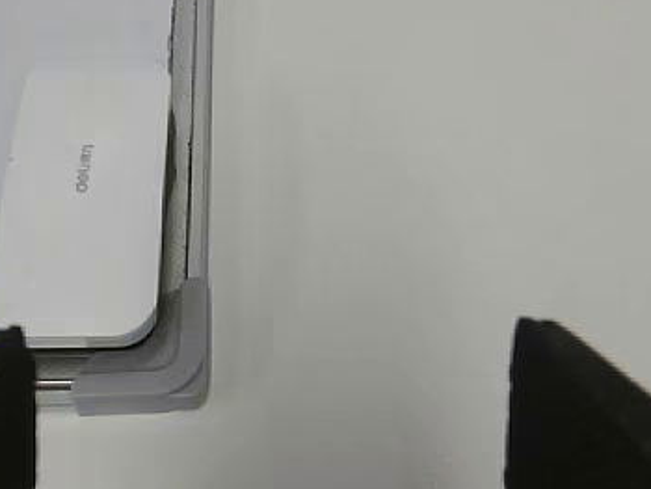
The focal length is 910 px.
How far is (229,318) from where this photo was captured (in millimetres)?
356

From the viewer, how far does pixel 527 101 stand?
42.5 centimetres

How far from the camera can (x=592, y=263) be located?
37.8 cm

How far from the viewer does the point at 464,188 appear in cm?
39.5

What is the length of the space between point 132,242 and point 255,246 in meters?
0.06

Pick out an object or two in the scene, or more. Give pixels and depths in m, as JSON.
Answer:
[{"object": "white table", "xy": [477, 118], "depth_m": 0.418}]

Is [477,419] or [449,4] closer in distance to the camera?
[477,419]

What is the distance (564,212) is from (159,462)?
7.68 inches

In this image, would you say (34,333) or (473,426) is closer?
(34,333)

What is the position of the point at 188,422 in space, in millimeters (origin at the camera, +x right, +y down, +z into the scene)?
(-50, 65, 333)

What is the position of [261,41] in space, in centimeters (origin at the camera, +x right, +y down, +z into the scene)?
(-3.1, -9.8, 43.7)

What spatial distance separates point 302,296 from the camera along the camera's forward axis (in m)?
0.36

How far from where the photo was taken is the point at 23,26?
0.42 meters

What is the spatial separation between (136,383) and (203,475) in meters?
0.04

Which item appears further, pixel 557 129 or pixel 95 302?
pixel 557 129

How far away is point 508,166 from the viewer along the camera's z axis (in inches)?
15.89

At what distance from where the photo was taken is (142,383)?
323mm

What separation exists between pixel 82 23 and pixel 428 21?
16.9 cm
